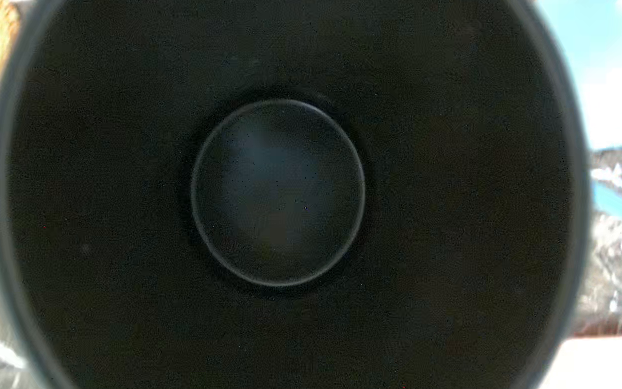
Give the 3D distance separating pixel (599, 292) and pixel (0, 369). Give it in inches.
That's roughly 13.9 in.
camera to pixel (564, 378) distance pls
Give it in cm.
It's about 21.9 cm away.
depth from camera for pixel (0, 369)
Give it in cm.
The camera is 17.1 cm from pixel (0, 369).
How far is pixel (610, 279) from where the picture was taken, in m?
Around 0.234 m.
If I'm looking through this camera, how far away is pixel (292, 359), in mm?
Looks like 85 mm.
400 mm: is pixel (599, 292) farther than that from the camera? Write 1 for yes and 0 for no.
0
